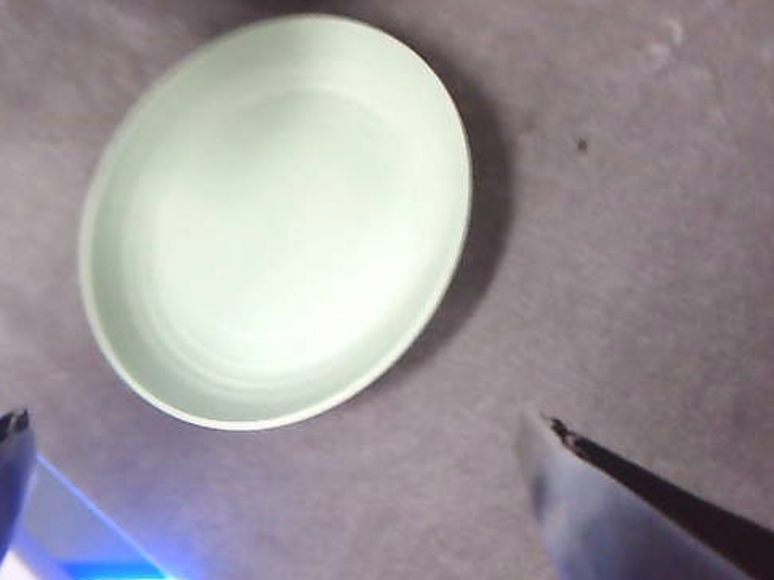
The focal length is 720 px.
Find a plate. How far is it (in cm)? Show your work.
Location: (276, 220)
Opposite edges: (153, 404), (396, 40)
Apparent size = sqrt((396 - 153)^2 + (404 - 40)^2) = 438 px
True size: about 19.7 cm
Distance = focal length * true size / apparent size = 720 * 19.7 / 438 = 32.4 cm
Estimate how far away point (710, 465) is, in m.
0.251
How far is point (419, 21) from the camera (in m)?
0.345
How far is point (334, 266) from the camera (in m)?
0.329
